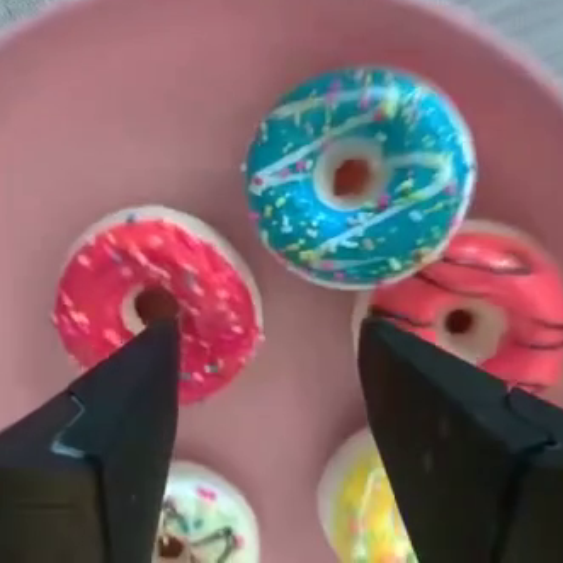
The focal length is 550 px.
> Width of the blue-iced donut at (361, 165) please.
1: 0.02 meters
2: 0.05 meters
2: 0.05 meters
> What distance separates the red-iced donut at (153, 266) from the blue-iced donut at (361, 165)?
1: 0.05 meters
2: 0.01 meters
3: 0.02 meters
1: 0.05 meters
